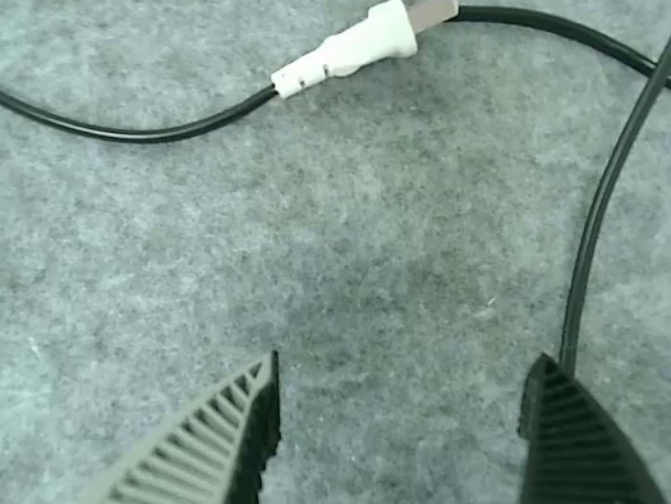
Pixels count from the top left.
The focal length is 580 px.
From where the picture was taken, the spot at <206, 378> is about 128 mm away.
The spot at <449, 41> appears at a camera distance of 139 mm.
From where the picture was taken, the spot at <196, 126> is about 129 mm away.
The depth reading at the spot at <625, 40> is 144 mm.
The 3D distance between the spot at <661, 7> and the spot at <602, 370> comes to 91 mm.
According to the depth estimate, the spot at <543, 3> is 141 mm from the camera.
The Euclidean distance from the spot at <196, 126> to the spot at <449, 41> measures 62 mm.
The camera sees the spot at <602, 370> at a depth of 148 mm.
